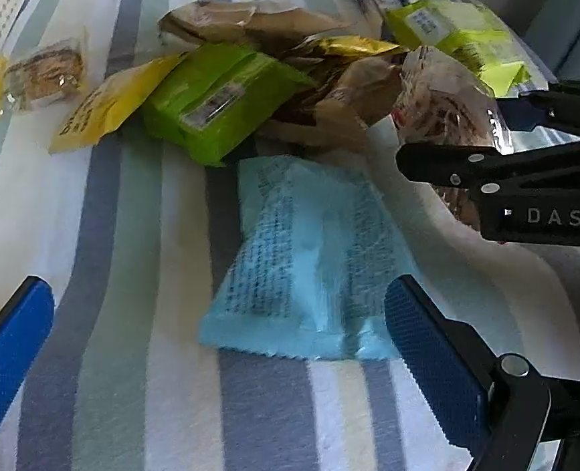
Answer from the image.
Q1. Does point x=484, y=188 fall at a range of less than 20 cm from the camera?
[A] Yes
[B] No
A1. A

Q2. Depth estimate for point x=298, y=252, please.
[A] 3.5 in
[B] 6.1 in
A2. B

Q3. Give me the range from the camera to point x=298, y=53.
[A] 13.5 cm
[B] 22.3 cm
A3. B

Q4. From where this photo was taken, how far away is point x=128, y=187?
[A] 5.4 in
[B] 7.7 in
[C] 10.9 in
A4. B

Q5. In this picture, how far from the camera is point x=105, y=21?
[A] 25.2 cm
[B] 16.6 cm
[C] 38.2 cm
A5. A

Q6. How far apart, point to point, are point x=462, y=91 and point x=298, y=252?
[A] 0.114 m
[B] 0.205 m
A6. A

